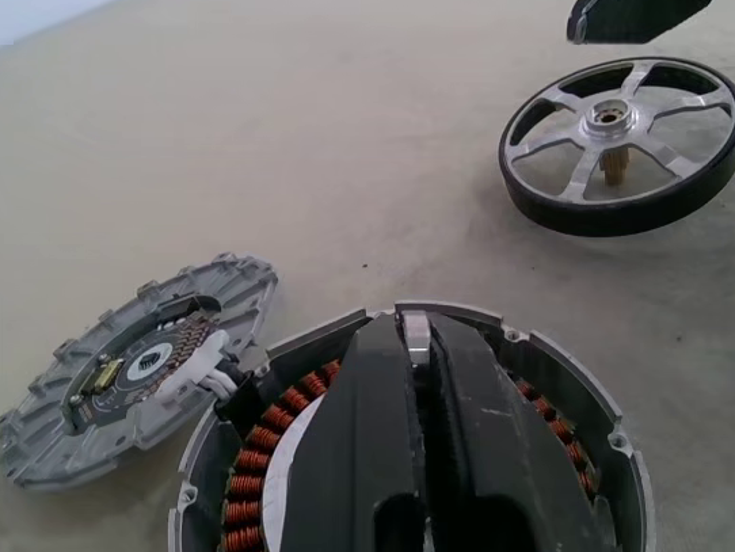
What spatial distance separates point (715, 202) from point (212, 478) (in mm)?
184

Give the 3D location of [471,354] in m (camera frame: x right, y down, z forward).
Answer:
(0.015, 0.011, 0.078)

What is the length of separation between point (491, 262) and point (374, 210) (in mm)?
55

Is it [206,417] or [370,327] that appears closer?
[370,327]

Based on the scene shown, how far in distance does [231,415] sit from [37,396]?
7.6 centimetres

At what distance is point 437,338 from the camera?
84 millimetres

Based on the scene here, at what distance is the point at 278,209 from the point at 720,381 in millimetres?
166

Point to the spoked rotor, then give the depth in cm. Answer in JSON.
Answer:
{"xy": [623, 140], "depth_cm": 17.9}

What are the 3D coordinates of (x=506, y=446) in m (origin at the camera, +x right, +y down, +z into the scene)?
(0.016, 0.020, 0.061)

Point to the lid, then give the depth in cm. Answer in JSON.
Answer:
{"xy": [130, 365], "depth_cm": 16.2}

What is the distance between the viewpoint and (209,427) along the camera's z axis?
12.5 cm

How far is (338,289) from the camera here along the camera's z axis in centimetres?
18.7

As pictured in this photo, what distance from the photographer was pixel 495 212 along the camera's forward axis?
8.03 inches

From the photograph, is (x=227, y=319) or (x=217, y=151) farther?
(x=217, y=151)

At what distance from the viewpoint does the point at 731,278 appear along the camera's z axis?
16.0 centimetres

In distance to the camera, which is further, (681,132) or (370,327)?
(681,132)

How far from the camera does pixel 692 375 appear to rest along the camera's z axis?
14.0cm

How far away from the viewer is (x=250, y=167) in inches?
10.10

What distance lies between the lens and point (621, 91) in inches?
7.53
